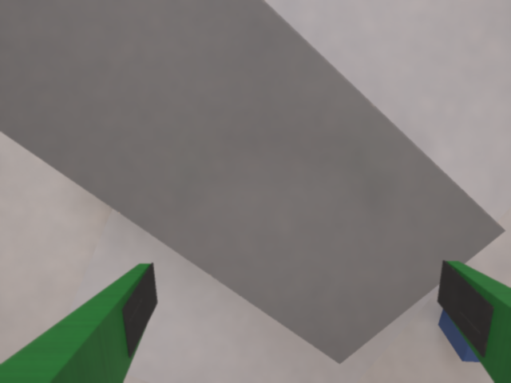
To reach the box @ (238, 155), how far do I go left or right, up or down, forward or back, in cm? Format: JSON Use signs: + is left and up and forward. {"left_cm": 2.1, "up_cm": 3.8, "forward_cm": 2.6}
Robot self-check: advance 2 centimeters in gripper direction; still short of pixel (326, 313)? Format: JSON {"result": true}
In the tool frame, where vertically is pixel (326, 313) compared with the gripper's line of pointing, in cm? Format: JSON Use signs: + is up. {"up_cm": -3.6}
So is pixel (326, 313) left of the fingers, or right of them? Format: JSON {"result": "right"}
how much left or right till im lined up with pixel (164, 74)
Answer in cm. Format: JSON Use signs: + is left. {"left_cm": 4.6}
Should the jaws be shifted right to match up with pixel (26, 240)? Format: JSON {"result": false}
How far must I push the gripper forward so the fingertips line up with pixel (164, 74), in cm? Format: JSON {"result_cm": 2.3}
